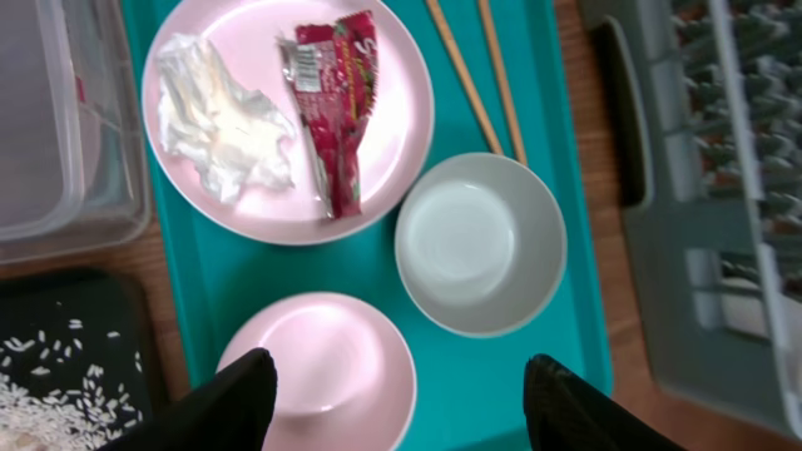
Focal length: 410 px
1. Which direction in the picture, right or left, would the white tissue travel if it were pushed directly toward the gripper?
A: right B: left
A
2. If a vertical line through the gripper splits the frame and I delete the piece lacking the white tissue, is it the right or left piece that gets deleted?
A: right B: left
A
3. Seen from the wrist camera, if a straight sideways move brings the gripper against the crinkled red snack wrapper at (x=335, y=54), which side of the crinkled red snack wrapper, left or right, gets touched?
A: left B: right
B
4. Ranked by vertical place in the image, with rank 1 nearest the top edge, which of the crinkled red snack wrapper or the white tissue has the higher-numbered rank?
A: the crinkled red snack wrapper B: the white tissue
B
5. If a scanner read this picture from top to bottom, which of the white tissue or the crinkled red snack wrapper would get scanned first?
A: the crinkled red snack wrapper B: the white tissue
A
